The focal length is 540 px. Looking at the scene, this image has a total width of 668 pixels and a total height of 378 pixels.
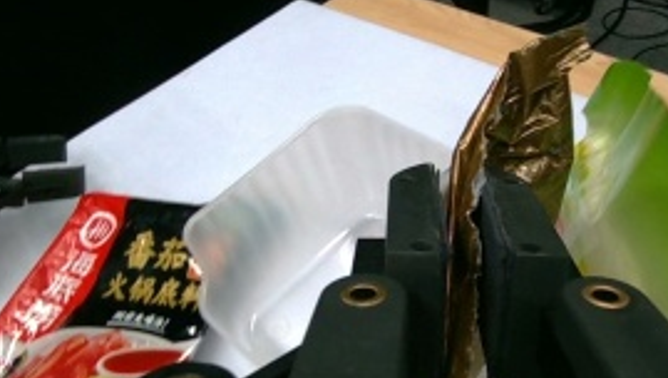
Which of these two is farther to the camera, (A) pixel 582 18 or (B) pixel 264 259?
(A) pixel 582 18

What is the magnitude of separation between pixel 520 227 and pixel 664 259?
0.214ft

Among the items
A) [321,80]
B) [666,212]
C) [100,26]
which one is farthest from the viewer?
[100,26]

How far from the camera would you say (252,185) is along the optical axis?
0.313m

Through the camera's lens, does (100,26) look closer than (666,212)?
No

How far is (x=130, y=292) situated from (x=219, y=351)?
7.3 centimetres

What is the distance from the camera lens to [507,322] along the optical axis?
7.7 cm

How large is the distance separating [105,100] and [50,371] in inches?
35.82

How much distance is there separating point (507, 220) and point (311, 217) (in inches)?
11.19

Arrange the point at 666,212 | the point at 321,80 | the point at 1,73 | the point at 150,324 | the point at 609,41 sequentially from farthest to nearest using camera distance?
the point at 609,41 > the point at 1,73 > the point at 321,80 > the point at 150,324 > the point at 666,212

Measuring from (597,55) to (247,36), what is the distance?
1.197 feet

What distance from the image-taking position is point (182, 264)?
36.3cm

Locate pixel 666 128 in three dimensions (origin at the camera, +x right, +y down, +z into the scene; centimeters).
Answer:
(9.3, -1.7, 13.9)

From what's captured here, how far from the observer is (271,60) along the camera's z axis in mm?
558

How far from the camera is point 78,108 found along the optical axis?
110.8 centimetres

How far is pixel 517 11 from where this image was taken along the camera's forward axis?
5.607ft

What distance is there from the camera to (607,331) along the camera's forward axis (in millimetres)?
60

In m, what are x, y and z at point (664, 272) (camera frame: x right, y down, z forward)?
(0.078, 0.020, 0.119)

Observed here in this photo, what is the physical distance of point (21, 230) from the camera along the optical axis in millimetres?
469

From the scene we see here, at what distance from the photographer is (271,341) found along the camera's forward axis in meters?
0.337

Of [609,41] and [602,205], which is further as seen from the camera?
[609,41]

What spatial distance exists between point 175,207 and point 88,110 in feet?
2.722

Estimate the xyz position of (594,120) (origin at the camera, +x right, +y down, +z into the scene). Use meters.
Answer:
(0.114, -0.030, 0.224)
